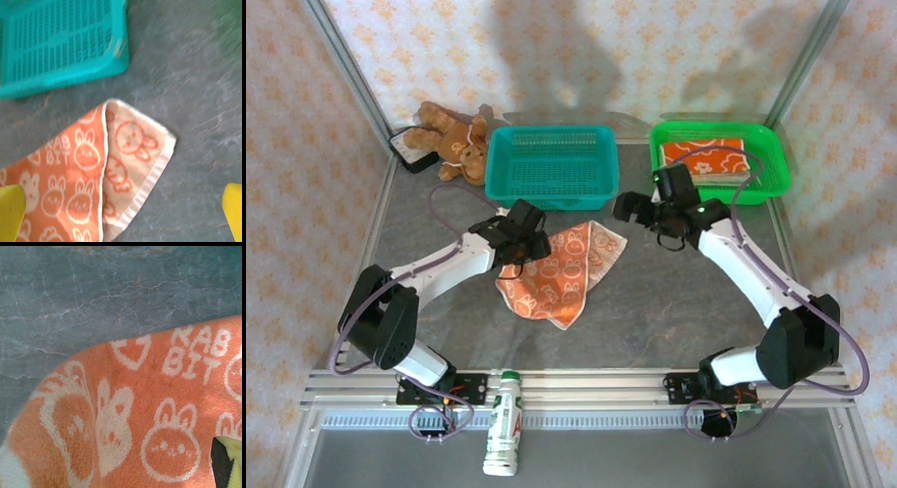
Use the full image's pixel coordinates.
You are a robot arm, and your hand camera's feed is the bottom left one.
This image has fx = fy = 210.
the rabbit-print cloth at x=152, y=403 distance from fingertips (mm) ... 75
